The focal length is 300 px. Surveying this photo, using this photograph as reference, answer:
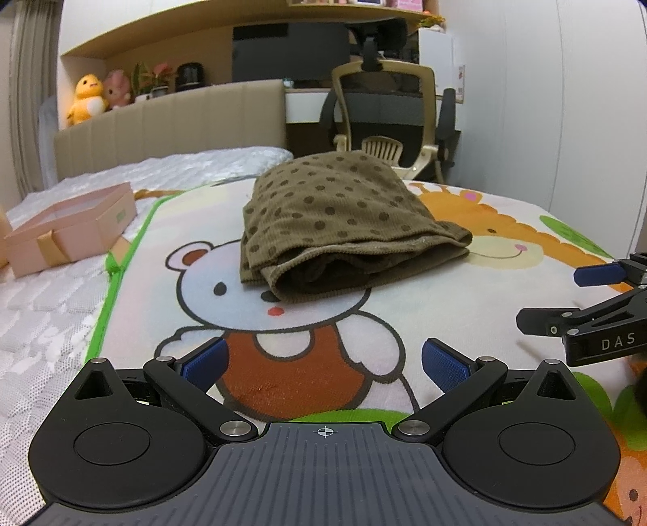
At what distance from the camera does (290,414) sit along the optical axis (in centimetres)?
14.6

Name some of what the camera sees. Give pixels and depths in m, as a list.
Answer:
- pink gift box (69, 227): 0.294 m
- cartoon play mat (307, 364): 0.180 m
- brown polka-dot corduroy garment (344, 227): 0.268 m

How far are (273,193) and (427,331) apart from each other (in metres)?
0.21

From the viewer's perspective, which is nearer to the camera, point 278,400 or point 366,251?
point 278,400

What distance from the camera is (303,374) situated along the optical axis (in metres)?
0.17

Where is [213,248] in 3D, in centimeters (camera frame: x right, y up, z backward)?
(-12.4, 2.3, -32.3)

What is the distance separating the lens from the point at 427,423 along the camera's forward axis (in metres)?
0.06

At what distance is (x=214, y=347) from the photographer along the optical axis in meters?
0.12

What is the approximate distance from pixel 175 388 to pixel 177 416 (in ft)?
0.05

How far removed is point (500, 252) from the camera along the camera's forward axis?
31.3 centimetres

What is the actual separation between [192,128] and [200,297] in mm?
1313

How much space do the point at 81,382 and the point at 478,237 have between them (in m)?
0.40

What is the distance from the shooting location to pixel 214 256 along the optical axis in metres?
0.30

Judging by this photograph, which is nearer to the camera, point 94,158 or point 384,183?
point 384,183

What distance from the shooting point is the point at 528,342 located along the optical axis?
0.606 feet

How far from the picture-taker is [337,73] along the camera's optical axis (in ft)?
3.61

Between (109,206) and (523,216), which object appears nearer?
(109,206)

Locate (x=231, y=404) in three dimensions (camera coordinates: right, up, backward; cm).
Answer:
(-5.1, -7.5, -15.1)
